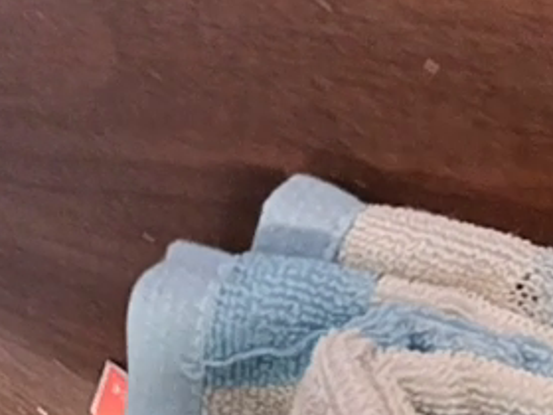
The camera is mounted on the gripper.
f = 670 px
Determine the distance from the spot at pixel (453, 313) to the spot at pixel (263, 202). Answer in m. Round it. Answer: About 0.05m.
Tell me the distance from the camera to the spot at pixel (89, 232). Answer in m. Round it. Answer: About 0.16m.
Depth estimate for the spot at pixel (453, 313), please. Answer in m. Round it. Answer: About 0.10m.
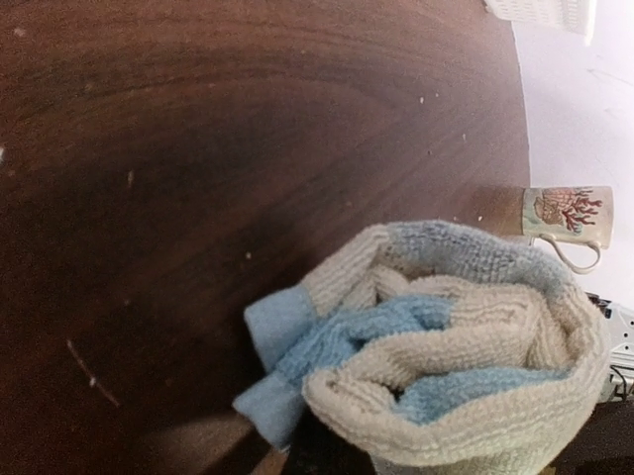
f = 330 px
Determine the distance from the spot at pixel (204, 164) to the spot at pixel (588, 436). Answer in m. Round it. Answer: About 0.15m.
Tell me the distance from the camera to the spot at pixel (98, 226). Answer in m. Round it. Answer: About 0.05m.
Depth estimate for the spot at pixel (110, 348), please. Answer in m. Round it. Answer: About 0.05m.
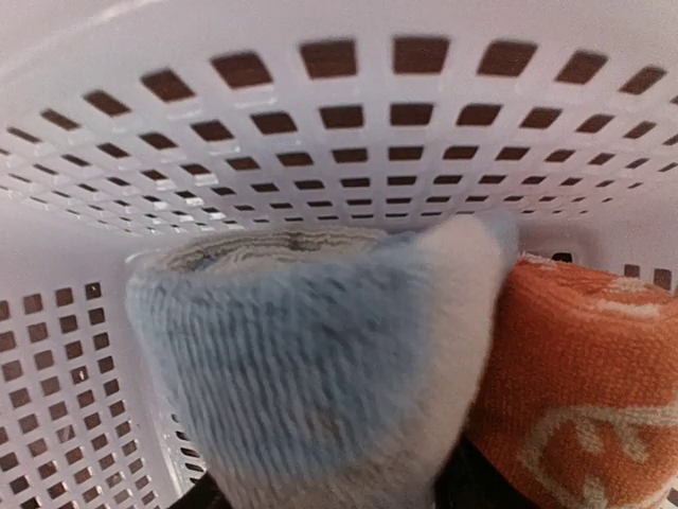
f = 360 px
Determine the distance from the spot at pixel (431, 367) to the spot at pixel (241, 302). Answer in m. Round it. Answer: About 0.04m.
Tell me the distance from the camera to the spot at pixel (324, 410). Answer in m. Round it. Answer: About 0.06m.
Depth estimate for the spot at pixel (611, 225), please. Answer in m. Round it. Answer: About 0.11m.
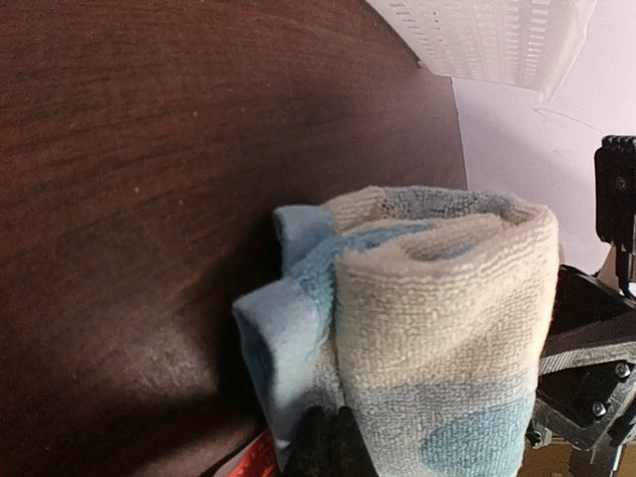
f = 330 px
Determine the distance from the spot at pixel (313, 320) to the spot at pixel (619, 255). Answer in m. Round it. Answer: About 0.16m.
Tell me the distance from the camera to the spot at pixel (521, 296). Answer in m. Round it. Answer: About 0.07m.
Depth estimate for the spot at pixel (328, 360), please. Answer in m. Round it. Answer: About 0.08m.
